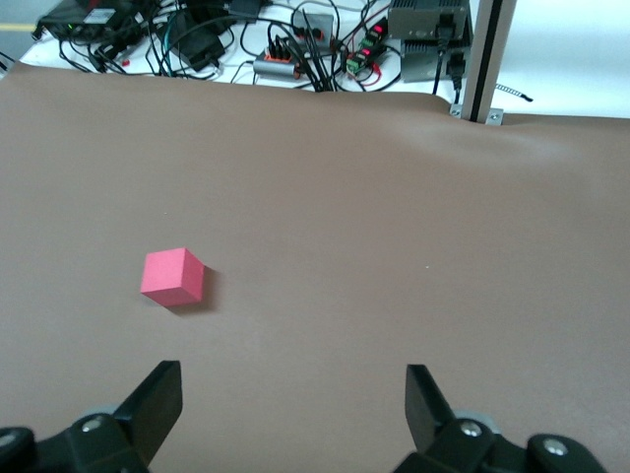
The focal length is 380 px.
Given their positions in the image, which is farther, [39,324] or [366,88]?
[366,88]

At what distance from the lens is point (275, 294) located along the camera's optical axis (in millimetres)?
526

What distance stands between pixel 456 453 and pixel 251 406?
1.362ft

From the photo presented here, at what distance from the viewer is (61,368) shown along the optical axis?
1.775ft

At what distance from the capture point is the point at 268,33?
761 mm

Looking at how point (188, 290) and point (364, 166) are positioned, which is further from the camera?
point (364, 166)

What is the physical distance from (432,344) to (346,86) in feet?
1.575

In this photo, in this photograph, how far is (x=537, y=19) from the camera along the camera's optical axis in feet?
2.261

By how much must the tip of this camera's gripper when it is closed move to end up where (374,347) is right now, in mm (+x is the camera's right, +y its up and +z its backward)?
(79, -68, -302)

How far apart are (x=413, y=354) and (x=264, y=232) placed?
0.275 meters

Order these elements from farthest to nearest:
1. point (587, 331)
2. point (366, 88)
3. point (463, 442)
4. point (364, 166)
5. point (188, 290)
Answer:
1. point (366, 88)
2. point (364, 166)
3. point (188, 290)
4. point (587, 331)
5. point (463, 442)

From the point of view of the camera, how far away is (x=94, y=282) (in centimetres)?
60.0

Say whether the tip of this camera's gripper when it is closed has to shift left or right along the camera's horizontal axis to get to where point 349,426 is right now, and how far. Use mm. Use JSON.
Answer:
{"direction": "right", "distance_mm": 47}

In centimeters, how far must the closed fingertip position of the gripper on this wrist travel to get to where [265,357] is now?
34.1

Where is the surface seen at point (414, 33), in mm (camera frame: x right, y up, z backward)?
(160, 343, -626)

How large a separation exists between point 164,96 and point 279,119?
28.1 centimetres

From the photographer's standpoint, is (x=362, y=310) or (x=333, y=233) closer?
(x=362, y=310)

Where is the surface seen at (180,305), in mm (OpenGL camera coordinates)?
(-198, -94, -547)

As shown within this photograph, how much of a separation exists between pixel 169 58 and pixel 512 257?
811 mm

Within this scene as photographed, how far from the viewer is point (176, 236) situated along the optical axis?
608mm

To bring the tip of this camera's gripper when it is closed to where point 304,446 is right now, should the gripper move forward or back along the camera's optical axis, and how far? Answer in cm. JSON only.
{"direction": "forward", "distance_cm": 26.6}

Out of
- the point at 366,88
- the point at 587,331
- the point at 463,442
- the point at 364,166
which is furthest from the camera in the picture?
the point at 366,88

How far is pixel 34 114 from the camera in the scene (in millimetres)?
851

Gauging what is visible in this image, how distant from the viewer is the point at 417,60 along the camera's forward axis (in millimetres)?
664

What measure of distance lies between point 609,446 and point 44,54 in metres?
1.346

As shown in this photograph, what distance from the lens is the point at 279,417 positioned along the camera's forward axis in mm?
452

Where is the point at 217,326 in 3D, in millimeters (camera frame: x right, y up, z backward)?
(-138, -117, -521)
